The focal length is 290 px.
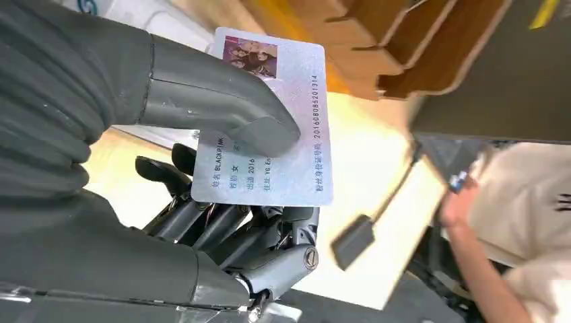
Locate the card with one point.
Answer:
(304, 97)

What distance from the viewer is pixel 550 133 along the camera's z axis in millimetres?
297

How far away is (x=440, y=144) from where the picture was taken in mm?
479

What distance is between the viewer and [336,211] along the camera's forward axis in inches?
16.18

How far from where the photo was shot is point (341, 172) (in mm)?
393
